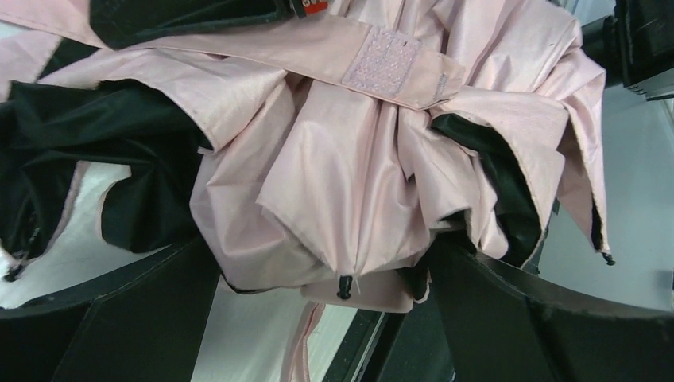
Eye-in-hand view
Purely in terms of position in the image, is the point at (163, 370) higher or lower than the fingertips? Lower.
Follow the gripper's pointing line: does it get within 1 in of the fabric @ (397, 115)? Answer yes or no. No.
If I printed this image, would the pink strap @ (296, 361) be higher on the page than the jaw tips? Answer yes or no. No.
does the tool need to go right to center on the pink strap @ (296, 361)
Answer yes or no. No.
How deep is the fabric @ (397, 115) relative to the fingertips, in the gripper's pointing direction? 0.7 cm.
